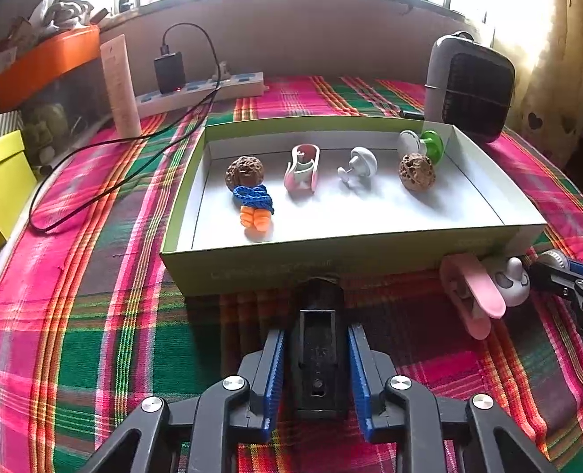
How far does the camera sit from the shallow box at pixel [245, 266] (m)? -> 0.125
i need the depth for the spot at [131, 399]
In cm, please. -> 10.0
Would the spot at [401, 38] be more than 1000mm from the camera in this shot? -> no
